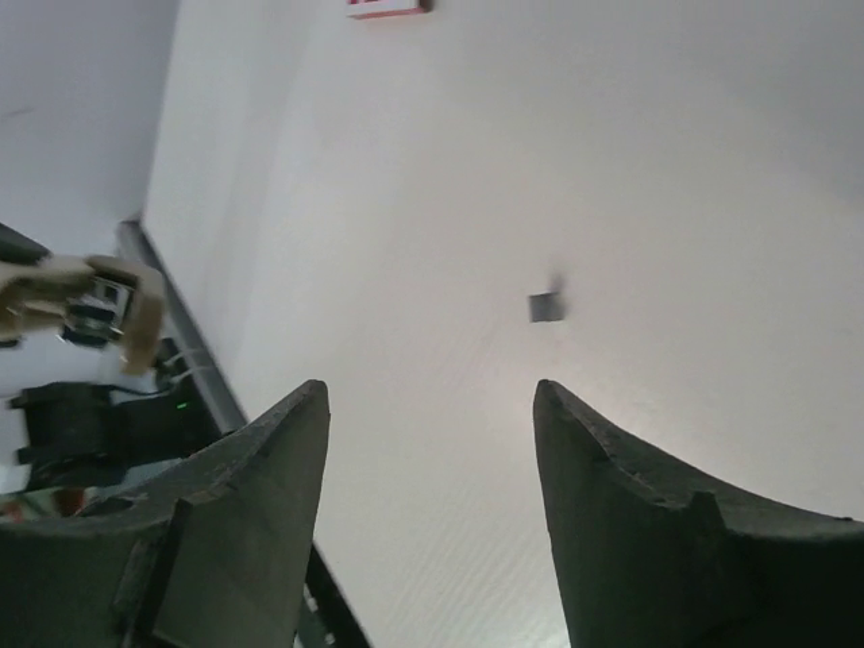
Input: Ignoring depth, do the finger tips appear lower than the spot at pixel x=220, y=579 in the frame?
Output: No.
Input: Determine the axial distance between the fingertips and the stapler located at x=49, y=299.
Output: The approach depth from the fingertips to the stapler located at x=49, y=299 is about 3.5 cm.
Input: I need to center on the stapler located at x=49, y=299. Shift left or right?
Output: Relative to the end effector, the stapler located at x=49, y=299 falls on the left.
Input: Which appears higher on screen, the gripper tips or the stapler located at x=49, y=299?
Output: In the picture, the stapler located at x=49, y=299 appears higher than the gripper tips.
